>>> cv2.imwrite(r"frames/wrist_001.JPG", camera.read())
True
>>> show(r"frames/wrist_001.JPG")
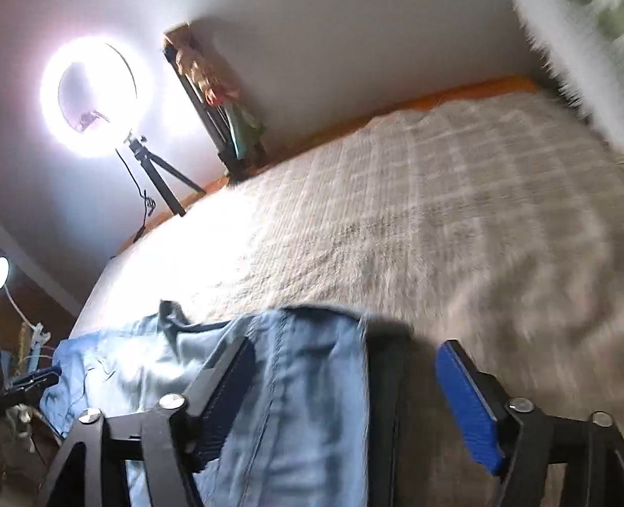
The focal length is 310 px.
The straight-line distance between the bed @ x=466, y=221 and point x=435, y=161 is 10.1 centimetres.
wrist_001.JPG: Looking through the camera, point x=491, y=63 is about 37.7 centimetres away.
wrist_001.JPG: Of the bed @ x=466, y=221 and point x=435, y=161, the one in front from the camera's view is the bed @ x=466, y=221.
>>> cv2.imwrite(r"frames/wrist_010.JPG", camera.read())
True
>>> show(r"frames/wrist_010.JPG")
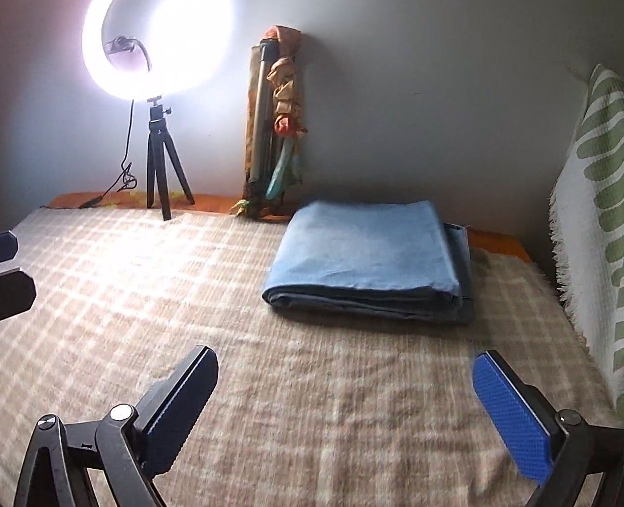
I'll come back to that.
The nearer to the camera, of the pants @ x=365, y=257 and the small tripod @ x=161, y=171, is the pants.
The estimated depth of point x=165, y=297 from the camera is 36.9 centimetres.
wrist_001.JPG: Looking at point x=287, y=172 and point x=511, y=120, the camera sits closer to point x=511, y=120.
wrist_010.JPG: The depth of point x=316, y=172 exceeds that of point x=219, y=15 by 17.4 centimetres.
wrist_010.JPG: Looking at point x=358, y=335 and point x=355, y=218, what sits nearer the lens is point x=358, y=335.
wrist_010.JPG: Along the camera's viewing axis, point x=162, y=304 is 35.9 centimetres out.
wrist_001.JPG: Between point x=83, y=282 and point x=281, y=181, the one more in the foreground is point x=281, y=181.
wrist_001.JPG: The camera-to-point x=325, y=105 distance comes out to 50.5 centimetres.
